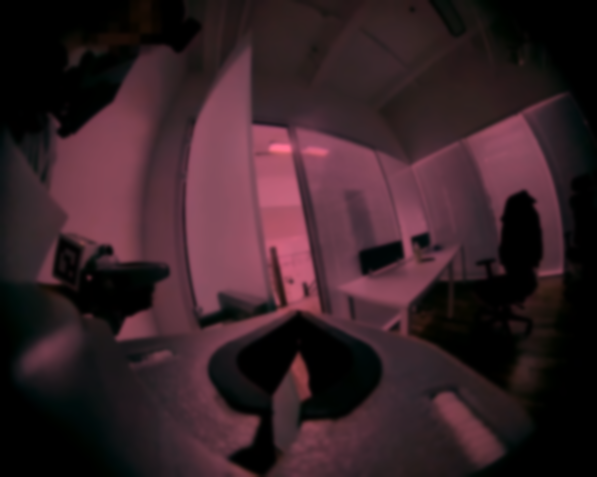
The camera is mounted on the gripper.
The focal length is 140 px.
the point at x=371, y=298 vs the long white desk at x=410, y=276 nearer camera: point at x=371, y=298
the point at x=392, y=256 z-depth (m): 1.39
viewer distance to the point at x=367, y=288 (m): 0.93
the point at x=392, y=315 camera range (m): 1.34
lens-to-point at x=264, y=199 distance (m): 2.82
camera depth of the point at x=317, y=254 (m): 1.07
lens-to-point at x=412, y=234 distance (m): 1.70
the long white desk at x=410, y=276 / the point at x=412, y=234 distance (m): 1.14
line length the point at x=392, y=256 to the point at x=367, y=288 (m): 0.71
